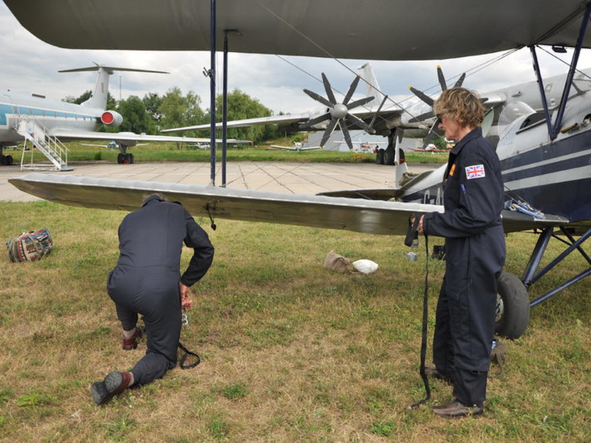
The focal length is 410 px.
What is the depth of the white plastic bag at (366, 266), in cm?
582.0
